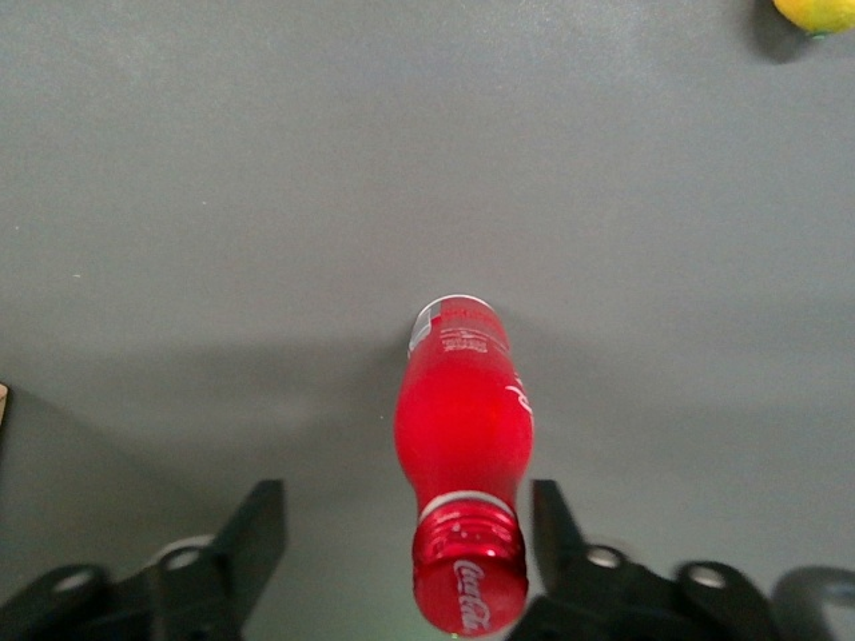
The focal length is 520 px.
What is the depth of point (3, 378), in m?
0.298
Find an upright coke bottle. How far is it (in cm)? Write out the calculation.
Position in the image: (462, 453)
Edge pixels: (401, 466), (527, 466)
Apparent size = 527 - 401 = 126 px
Real size ≈ 3.8 cm
Depth = focal length * real size / apparent size = 520 * 3.8 / 126 = 15.7 cm
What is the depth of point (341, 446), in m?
0.311
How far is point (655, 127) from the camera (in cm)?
26.2
